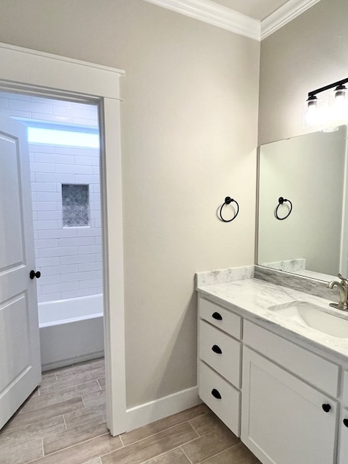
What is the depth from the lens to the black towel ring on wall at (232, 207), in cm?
198.7
